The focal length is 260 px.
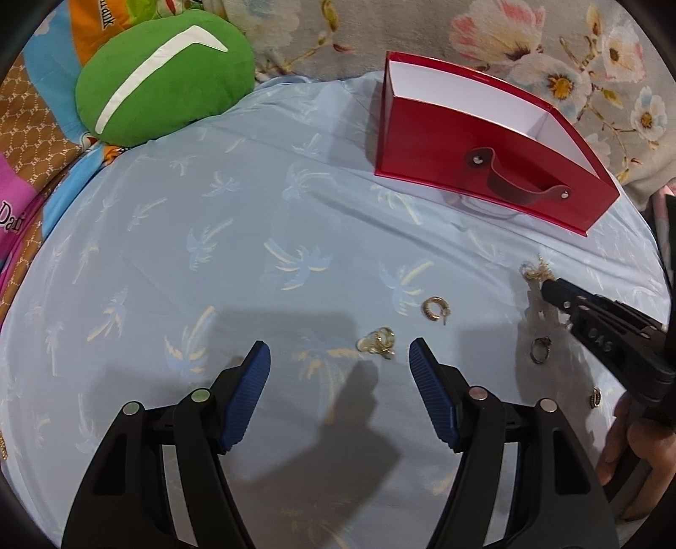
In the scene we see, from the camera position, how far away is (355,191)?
0.229m

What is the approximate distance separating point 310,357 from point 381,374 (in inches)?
1.71

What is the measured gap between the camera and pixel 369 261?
0.191m

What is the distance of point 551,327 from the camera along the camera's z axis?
0.164 m

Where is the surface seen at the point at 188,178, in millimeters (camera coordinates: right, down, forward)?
(-168, -107, 243)

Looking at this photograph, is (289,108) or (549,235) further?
(289,108)

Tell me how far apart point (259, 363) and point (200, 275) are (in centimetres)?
10.7

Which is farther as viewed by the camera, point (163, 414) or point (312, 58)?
point (312, 58)

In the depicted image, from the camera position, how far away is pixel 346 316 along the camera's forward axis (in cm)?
16.5

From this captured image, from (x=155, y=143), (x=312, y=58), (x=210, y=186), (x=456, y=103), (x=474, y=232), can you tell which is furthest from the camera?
(x=312, y=58)

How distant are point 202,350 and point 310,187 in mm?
169

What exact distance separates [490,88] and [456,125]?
0.892ft

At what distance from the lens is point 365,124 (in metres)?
0.321

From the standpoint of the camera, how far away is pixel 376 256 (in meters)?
0.194

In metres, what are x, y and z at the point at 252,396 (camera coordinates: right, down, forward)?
(-0.033, 0.048, 0.090)

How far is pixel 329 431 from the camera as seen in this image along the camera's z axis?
123 mm

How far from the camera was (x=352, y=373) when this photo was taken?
144 mm
